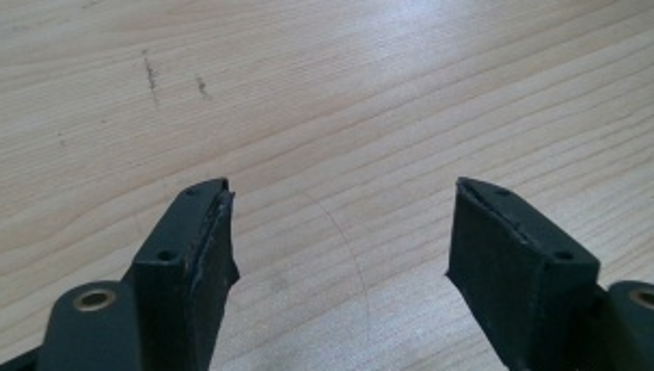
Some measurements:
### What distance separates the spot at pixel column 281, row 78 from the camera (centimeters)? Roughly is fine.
21 cm.

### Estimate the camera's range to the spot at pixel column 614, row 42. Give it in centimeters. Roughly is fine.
21 cm.

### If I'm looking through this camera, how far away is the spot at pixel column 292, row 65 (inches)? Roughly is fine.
8 in.

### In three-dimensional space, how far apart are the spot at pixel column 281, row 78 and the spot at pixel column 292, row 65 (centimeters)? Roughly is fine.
1 cm.

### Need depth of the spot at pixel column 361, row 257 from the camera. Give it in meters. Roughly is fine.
0.16 m.

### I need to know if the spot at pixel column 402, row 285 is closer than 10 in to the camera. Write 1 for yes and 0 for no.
1

